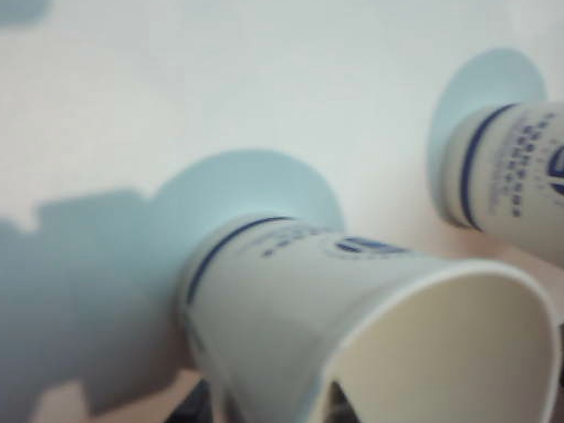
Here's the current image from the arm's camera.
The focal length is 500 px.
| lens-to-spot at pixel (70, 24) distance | 125 mm |
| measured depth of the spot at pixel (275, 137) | 159 mm |
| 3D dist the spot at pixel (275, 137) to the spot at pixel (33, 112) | 66 mm |
